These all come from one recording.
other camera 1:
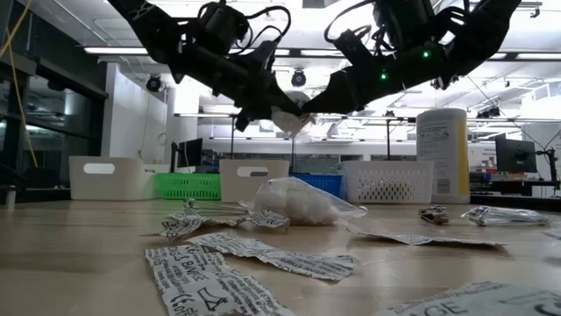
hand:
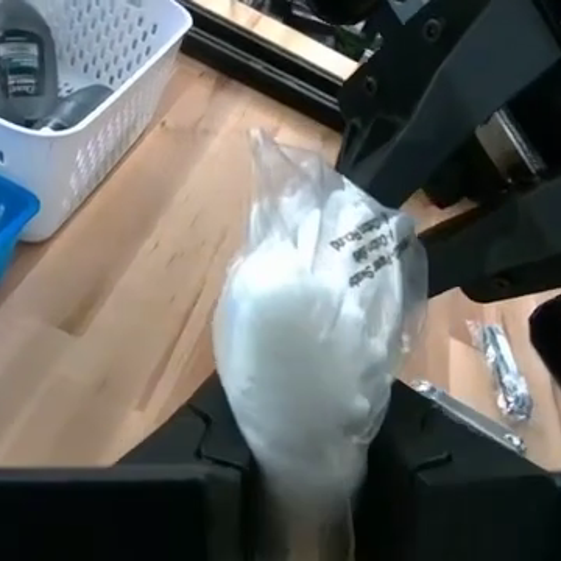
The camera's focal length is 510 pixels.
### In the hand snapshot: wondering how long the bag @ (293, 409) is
5.2 centimeters

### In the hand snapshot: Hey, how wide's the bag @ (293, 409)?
2.5 centimeters

